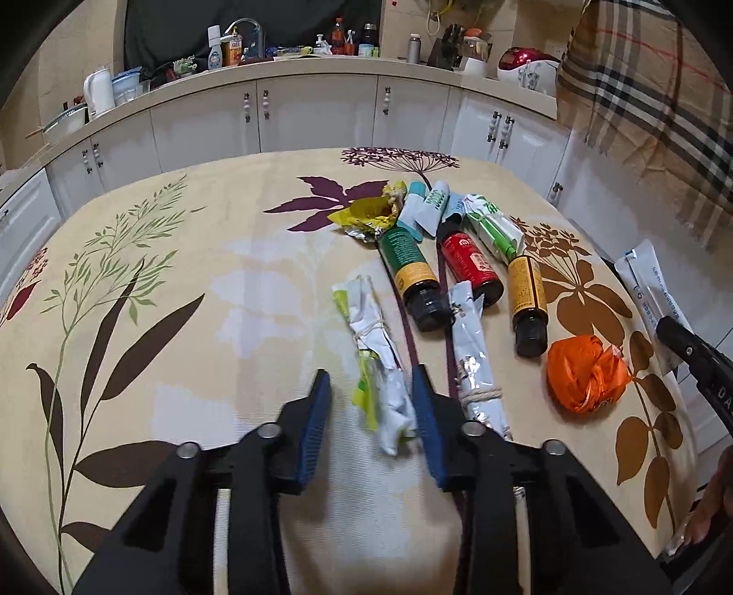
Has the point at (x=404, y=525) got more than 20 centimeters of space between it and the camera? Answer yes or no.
No.
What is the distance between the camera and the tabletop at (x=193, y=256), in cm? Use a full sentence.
Seen from the camera, the tabletop at (x=193, y=256) lies at a depth of 18.0 centimeters.
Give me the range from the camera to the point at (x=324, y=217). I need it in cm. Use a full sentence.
The distance between the lens and the point at (x=324, y=217) is 22.1 centimeters.
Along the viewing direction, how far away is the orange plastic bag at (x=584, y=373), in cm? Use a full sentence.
Measured from the camera, the orange plastic bag at (x=584, y=373) is 10.5 centimeters away.
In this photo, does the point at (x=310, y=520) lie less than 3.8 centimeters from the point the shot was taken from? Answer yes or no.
No.
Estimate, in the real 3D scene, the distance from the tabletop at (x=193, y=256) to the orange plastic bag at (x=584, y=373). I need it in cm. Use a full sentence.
A string stretched from the tabletop at (x=193, y=256) to the orange plastic bag at (x=584, y=373) would measure 26.0 centimeters.
